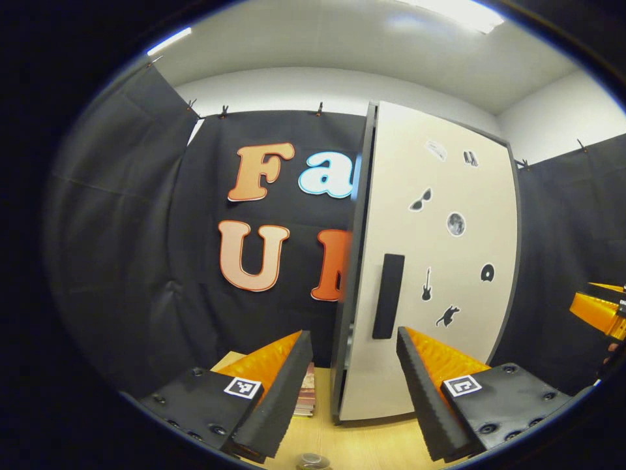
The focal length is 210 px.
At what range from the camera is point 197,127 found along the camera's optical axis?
880 millimetres

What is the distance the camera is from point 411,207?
318 mm

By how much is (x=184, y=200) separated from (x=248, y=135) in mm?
456

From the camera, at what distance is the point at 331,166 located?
83.1 centimetres

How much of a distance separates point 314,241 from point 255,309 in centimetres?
39.4

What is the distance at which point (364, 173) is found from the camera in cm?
34.7

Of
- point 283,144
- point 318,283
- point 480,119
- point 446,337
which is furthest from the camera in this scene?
point 480,119

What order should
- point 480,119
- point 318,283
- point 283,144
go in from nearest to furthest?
point 318,283, point 283,144, point 480,119

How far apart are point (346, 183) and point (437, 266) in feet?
1.932

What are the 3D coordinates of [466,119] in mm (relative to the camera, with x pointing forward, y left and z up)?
(1233, -1331, 1238)

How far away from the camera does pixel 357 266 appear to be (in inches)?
13.00

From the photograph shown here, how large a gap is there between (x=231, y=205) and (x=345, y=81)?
48.58 inches

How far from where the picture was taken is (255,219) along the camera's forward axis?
0.811 metres

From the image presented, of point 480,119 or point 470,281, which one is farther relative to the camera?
point 480,119

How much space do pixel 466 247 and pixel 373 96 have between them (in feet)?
4.503

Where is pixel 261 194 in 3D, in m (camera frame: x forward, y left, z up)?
(0.828, 0.215, 0.187)

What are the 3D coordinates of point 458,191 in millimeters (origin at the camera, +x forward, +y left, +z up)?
(309, -266, 95)

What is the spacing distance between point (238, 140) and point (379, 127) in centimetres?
79.0

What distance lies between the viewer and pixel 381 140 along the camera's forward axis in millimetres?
333

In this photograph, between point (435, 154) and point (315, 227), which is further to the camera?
point (315, 227)

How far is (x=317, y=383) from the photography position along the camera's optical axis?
0.606m

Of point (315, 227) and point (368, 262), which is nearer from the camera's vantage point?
point (368, 262)

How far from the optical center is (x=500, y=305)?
0.927 ft
